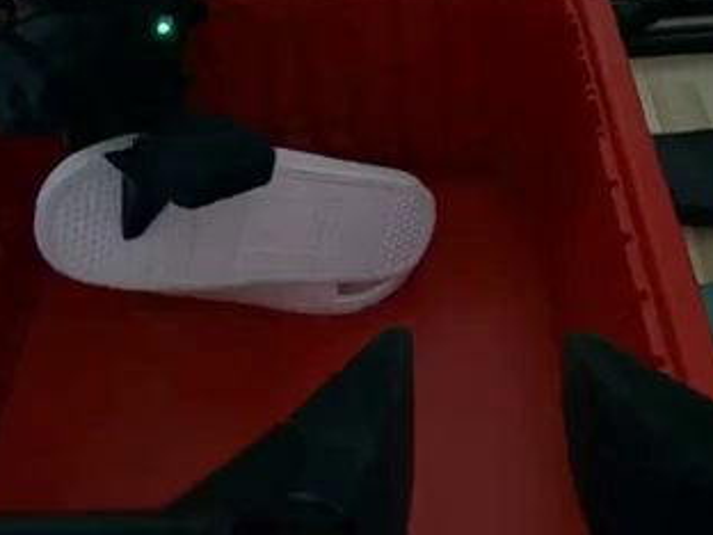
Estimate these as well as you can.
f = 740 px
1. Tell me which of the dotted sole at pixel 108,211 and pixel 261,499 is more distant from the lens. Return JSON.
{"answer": "dotted sole at pixel 108,211"}
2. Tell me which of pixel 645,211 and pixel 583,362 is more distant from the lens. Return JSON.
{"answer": "pixel 645,211"}
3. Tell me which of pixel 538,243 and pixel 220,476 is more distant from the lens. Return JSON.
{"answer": "pixel 538,243"}
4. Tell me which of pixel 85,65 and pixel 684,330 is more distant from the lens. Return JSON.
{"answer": "pixel 85,65"}
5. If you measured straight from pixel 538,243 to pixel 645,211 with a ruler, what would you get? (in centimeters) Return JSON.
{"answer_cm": 22.1}
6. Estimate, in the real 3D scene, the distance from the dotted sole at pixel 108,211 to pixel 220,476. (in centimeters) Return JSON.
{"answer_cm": 37.4}
